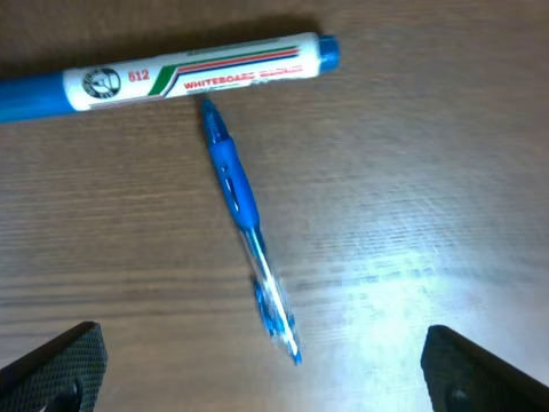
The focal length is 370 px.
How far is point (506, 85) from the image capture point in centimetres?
16.6

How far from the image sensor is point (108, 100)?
0.443 ft

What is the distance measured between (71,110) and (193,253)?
8.1cm

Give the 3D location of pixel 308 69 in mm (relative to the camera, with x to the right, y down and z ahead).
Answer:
(13, -51, 139)

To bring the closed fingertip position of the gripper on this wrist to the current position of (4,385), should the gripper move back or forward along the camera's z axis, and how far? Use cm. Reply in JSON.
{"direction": "back", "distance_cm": 3.4}

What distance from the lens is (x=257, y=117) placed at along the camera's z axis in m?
0.16

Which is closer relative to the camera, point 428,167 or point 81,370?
point 81,370

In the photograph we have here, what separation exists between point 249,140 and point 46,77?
80 mm

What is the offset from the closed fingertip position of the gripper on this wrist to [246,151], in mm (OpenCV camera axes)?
(-10, -58, 68)

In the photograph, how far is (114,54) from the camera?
0.14 metres

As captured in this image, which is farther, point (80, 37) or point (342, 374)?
point (342, 374)

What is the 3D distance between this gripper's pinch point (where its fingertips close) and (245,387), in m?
0.14

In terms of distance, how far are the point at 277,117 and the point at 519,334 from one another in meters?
0.20

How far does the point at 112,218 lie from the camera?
0.17 meters

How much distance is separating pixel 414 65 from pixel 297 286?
0.12m

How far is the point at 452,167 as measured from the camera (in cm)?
17.8

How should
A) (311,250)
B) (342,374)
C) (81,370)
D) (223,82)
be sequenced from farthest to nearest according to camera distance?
(342,374) → (311,250) → (223,82) → (81,370)

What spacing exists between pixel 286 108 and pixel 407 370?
0.17 meters

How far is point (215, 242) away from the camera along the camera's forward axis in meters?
0.18

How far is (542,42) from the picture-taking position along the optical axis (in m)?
0.16

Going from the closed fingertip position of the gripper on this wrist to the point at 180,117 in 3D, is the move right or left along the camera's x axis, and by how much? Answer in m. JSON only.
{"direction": "left", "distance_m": 0.037}

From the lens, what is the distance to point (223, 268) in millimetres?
184

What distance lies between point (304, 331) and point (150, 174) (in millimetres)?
117

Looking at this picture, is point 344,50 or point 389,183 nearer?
point 344,50

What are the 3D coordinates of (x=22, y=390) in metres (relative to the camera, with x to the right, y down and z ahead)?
(-0.044, 0.032, 0.063)

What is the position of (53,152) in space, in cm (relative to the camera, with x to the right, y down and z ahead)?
(-9.3, -2.2, 15.3)

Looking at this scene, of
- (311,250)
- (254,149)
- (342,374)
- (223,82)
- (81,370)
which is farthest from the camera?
(342,374)
